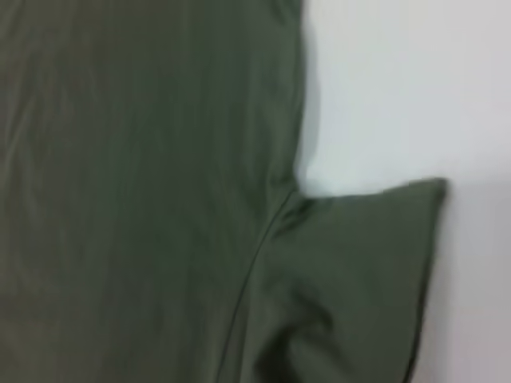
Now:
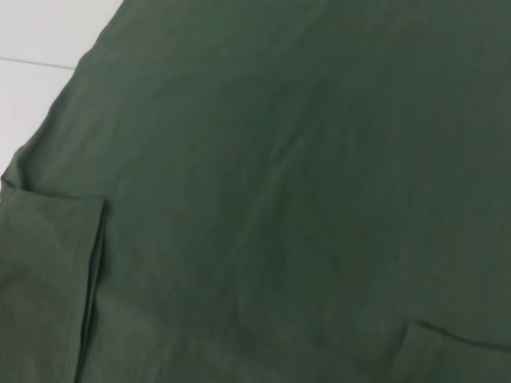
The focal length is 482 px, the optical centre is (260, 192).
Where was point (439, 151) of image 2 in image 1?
[128, 76]
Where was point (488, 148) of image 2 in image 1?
[161, 58]
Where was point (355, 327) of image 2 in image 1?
[86, 250]
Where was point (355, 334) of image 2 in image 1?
[87, 255]
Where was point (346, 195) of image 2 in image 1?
[65, 146]
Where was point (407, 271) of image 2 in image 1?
[117, 185]
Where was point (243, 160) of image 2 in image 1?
out of view
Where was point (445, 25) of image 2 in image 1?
out of view
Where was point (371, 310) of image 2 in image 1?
[96, 230]
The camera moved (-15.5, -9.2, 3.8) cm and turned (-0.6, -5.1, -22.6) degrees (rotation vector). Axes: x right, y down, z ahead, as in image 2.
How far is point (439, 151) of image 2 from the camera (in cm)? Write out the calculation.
Match in image 1: (128, 76)
Lens distortion: small
Corrected for the turn = (128, 76) rotated by (0.6, 5.1, 22.6) degrees = (226, 40)
Parallax in x = 226 - 439 = -213 px
Pixels from centre = 226 - 260 = -34 px
Depth = (focal length * move right - pixels from centre * move ahead) / parallax = (482 * (-15.5) - (-34) * 3.8) / (-213) = (-7471 - (-129.2)) / (-213) = -7341.8 / (-213) = 34.5 cm
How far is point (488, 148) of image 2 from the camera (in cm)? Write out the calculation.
Match in image 1: (161, 58)
Lens distortion: small
Corrected for the turn = (161, 58) rotated by (0.6, 5.1, 22.6) degrees = (263, 35)
Parallax in x = 263 - 488 = -225 px
Pixels from centre = 263 - 260 = 3 px
Depth = (focal length * move right - pixels from centre * move ahead) / parallax = (482 * (-15.5) - 3 * 3.8) / (-225) = (-7471 - 11.4) / (-225) = -7482.4 / (-225) = 33.3 cm
